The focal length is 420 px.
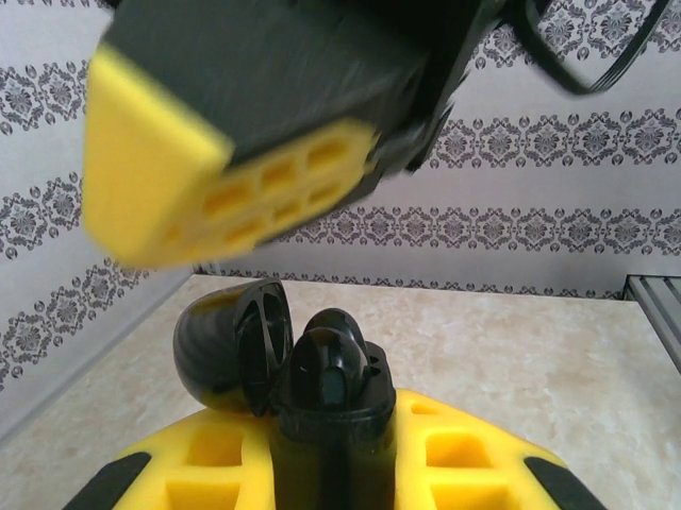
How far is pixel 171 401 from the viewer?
0.492 meters

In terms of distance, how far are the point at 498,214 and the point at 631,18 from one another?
274 mm

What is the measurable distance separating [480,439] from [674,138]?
24.78 inches

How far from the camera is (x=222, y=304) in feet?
0.228

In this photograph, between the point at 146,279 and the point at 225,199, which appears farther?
the point at 146,279

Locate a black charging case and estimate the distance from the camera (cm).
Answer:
[331,447], 5.8 cm

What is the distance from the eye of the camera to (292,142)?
7.8cm

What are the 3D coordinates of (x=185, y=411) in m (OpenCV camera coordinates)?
(-0.168, 0.175, 0.474)

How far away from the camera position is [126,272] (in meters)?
0.661

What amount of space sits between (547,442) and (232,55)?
1.432ft

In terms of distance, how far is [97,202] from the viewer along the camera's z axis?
0.279ft

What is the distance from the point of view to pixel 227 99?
73 mm

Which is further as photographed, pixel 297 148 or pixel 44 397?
pixel 44 397

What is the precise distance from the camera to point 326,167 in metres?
0.095

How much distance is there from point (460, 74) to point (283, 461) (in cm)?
9.1

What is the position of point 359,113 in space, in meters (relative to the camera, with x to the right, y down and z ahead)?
(0.005, -0.028, 0.080)

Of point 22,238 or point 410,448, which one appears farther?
point 22,238

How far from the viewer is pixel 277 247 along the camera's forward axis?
2.546 feet
